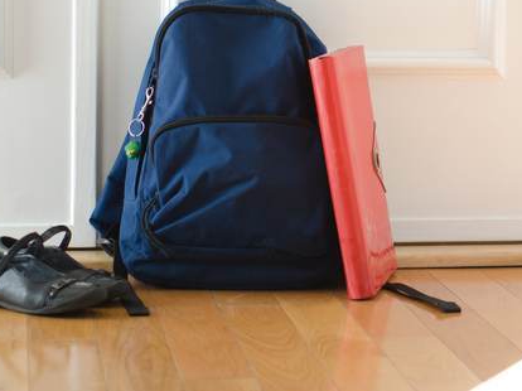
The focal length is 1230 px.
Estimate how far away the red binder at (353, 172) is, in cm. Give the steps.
Edges: (335, 51), (375, 295)
Real size ≈ 36.8 cm
Size in the image = √((375 − 335)² + (295 − 51)²) = 247 px
Distance = focal length × real size ÷ size in the image = 1230 × 36.8 ÷ 247 = 183.3 cm
